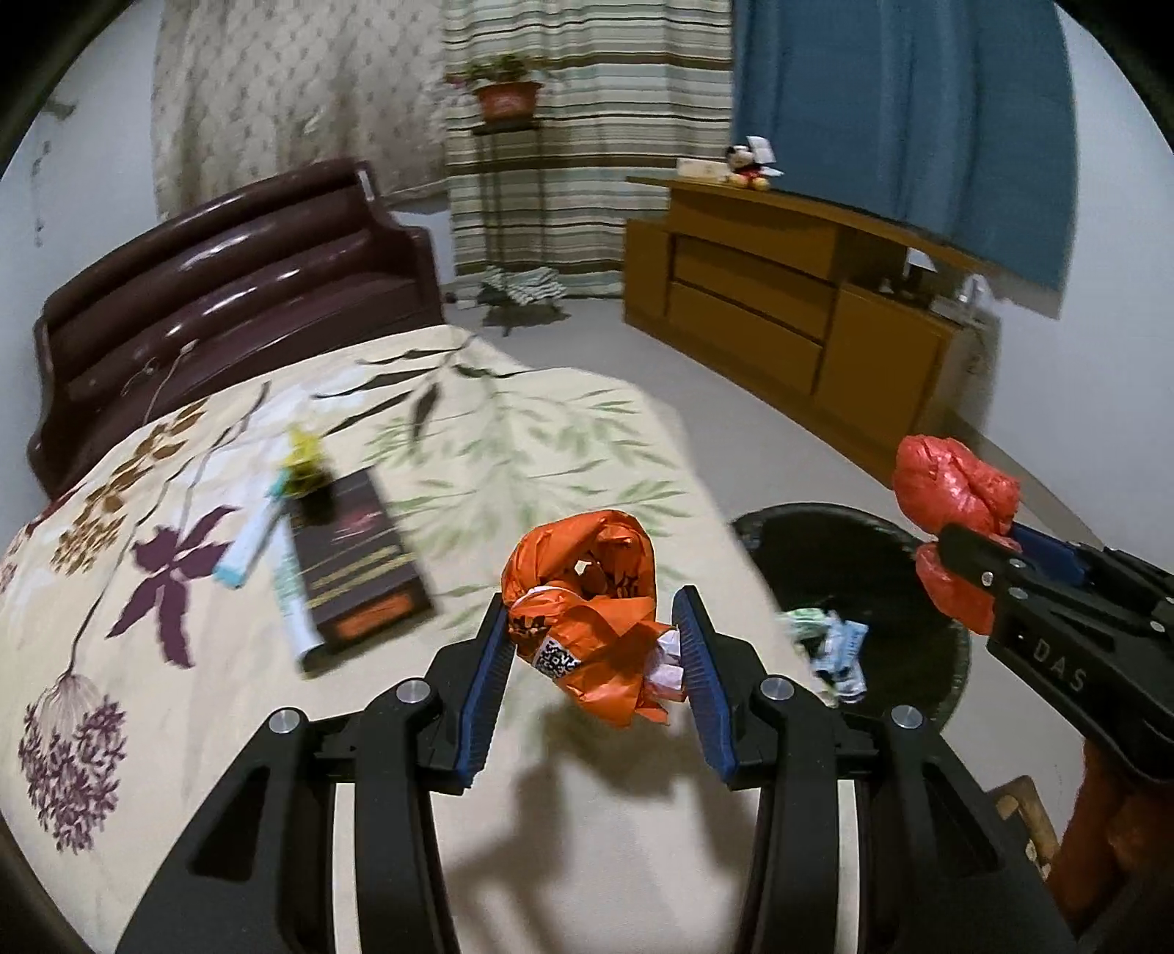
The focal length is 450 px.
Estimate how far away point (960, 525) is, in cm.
13.2
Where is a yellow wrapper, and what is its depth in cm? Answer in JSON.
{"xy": [304, 459], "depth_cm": 18.5}
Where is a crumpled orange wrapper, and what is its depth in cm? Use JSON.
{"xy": [588, 620], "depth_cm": 9.9}
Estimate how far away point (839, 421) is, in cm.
117.2
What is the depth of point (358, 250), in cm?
165.3
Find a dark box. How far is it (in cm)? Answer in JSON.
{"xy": [353, 564], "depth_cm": 17.1}
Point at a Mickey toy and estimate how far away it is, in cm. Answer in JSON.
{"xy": [749, 166], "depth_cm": 117.3}
